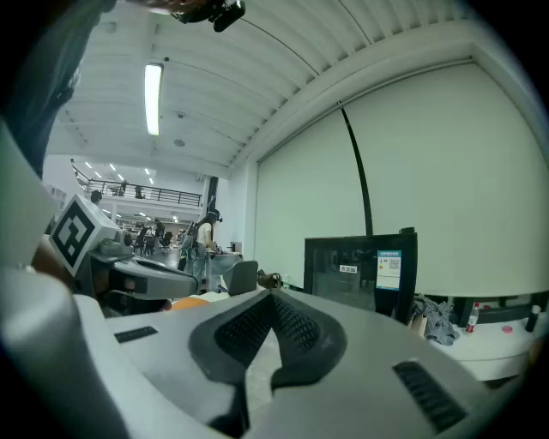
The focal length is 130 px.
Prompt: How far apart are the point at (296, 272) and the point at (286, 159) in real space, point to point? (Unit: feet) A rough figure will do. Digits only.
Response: 5

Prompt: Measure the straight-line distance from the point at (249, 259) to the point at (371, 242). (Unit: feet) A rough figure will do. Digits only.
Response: 7

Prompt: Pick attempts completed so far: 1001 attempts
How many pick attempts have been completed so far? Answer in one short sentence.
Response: So far, 1001 pick attempts have been completed.

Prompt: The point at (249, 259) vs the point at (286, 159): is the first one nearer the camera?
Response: nope

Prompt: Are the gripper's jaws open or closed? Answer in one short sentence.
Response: The gripper's jaws look closed, with their tips together.

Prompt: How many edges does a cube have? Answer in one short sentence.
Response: A cube has 12 edges.

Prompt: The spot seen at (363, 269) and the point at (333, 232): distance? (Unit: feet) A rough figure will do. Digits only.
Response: 3

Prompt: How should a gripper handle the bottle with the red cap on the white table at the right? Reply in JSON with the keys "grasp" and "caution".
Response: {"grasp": "Close gently around the sides of the bottle's body and keep it upright.", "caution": "Avoid knocking over the other items on the table, and don't squeeze too hard."}

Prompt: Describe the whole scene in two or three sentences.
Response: This is a wide fisheye view of a bright indoor workspace with a white ceiling, large pale blinds and a railed upper level in the background. A dark boxy item with a glassy front stands ahead of the gripper, with a white table holding grey cloth and a bottle to its right. People can be seen further back on the left, and a white block with a black-and-white marker is nearby on that side.

